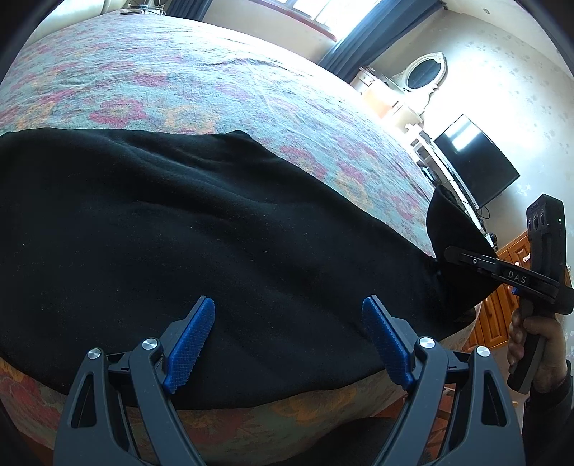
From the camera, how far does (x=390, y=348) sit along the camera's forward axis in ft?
0.252

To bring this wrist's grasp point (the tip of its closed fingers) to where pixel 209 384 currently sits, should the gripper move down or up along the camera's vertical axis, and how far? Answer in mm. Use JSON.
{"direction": "down", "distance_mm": 46}

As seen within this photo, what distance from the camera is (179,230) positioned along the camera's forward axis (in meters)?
0.133

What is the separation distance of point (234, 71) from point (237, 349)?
21.30 inches

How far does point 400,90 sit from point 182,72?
2861 millimetres

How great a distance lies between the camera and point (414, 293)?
252 millimetres

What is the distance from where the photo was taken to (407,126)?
6.197 feet

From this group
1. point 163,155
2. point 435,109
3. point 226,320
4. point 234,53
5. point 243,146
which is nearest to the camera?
point 226,320

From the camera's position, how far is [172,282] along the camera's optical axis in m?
0.115

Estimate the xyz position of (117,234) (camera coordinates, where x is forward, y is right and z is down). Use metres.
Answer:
(0.108, -0.107, -0.002)

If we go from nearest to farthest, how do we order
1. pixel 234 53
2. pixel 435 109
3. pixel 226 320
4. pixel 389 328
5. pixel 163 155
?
1. pixel 389 328
2. pixel 226 320
3. pixel 163 155
4. pixel 234 53
5. pixel 435 109

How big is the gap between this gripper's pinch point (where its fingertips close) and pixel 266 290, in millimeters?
24

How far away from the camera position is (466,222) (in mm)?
207

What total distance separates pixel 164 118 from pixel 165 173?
123 mm

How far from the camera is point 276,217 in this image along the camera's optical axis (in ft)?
0.618

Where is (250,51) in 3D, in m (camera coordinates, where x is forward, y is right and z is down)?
(0.589, -0.138, -0.694)

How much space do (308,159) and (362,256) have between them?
0.548 ft

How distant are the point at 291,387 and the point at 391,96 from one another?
267.8 centimetres

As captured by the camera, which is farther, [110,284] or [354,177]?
[354,177]

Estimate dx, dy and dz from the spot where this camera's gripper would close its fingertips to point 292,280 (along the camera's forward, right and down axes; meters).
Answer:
(0.037, 0.004, -0.003)

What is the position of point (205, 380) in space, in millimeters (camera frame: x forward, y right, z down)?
(96, -45, 78)

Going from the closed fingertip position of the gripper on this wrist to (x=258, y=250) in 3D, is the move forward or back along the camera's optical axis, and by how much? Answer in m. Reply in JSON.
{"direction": "forward", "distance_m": 0.033}

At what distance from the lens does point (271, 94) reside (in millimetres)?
400

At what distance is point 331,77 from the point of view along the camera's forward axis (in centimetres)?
108.3

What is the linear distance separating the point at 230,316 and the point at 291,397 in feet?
0.252

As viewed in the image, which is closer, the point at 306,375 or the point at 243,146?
the point at 306,375

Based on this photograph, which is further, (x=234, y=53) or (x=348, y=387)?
(x=234, y=53)
